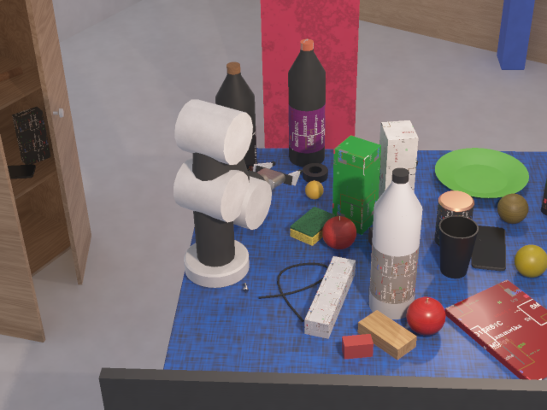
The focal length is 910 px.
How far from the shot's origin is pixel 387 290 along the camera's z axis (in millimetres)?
1722

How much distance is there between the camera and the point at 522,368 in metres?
1.63

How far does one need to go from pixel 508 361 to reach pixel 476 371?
61 mm

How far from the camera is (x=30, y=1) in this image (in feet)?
8.06

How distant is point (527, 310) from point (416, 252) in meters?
0.26

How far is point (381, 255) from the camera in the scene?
168.5 cm

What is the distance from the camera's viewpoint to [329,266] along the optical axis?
72.37 inches

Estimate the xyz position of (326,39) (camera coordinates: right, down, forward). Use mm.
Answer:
(192, -595, 3278)

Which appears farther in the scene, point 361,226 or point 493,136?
point 493,136

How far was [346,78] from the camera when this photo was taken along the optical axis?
3361 mm

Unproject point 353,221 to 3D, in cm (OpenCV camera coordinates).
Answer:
(17.4, 3.6, 198.1)

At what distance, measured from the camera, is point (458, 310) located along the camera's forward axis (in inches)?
69.13

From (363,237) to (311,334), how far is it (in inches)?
12.98

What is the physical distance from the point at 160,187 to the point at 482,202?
1.69 metres

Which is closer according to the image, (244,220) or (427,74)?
(244,220)

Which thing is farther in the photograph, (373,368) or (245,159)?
(245,159)

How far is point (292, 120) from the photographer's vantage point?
2.16 metres

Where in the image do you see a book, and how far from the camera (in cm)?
[507, 328], 171.2 cm
